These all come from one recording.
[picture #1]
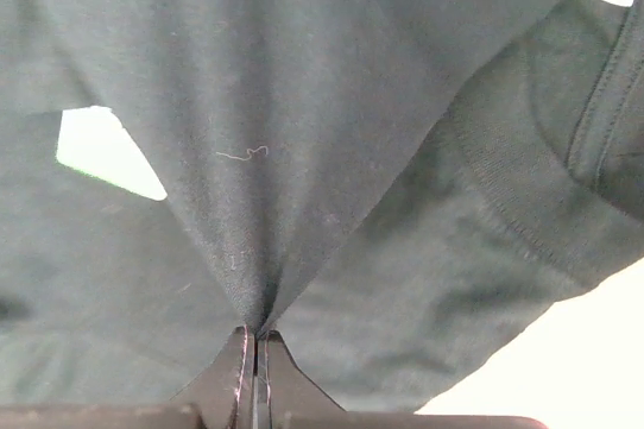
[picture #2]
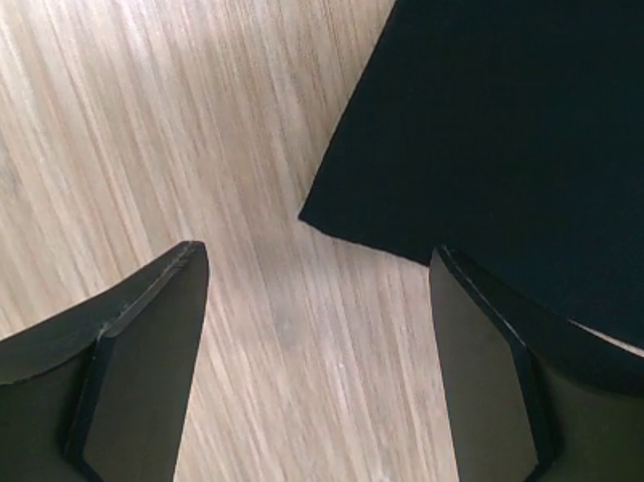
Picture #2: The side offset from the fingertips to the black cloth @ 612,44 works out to 76mm right.
